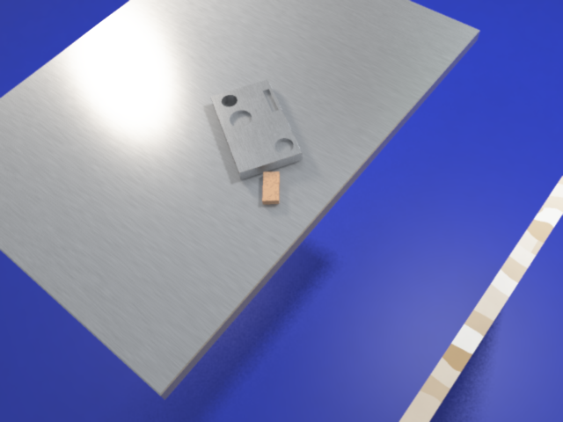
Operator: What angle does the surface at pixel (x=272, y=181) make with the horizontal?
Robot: about 0 deg
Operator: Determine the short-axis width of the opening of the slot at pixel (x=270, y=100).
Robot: about 1.3 cm
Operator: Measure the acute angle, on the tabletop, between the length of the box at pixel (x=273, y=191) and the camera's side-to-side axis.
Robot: about 89 deg
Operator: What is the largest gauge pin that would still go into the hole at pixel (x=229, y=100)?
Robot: about 3.2 cm
